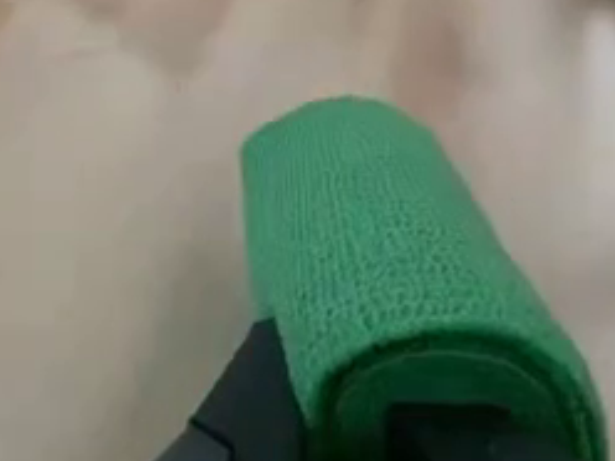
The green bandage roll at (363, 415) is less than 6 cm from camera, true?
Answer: No
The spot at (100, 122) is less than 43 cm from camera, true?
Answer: Yes
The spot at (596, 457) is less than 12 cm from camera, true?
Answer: Yes
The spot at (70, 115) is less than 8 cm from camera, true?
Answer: No
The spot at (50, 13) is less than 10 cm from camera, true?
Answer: No
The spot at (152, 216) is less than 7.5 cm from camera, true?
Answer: No
